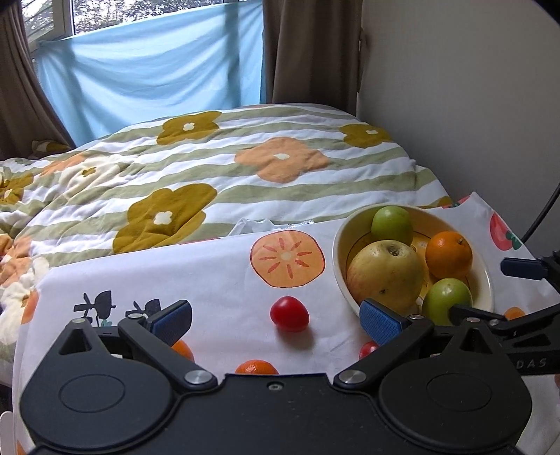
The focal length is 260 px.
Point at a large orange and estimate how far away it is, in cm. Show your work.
Position in the image: (284, 258)
Edges: (255, 271), (318, 246)
Size in the image = sqrt((318 - 255)^2 + (271 - 246)^2) = 68 px
Real size: about 8.0 cm
Distance from the camera = focal length * real size / size in the image = 260 * 8.0 / 68 = 30.6 cm
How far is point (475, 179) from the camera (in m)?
0.72
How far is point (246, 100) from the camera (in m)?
1.37
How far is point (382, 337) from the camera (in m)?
0.11
